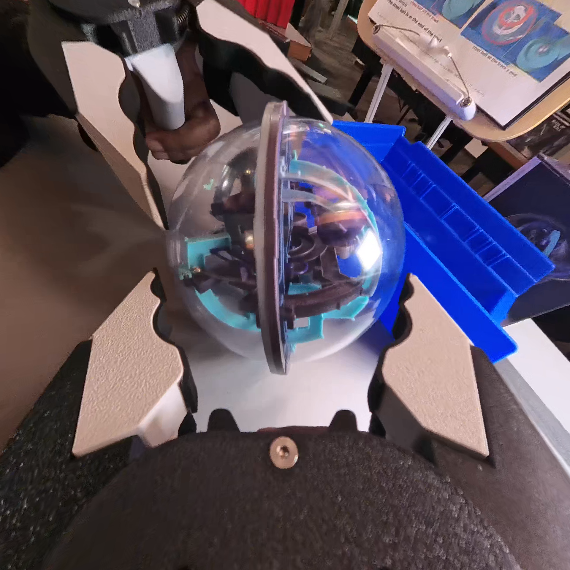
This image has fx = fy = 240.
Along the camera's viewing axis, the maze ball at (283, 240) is 10 centimeters out.
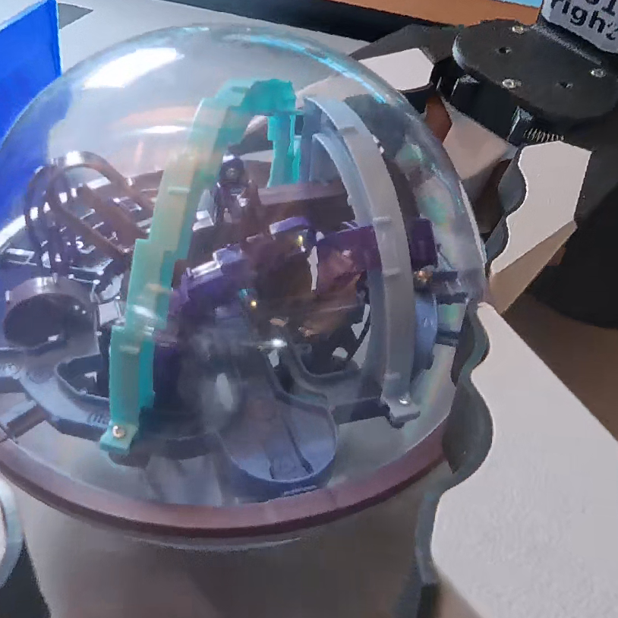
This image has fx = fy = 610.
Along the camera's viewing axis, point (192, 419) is 13 centimeters out.
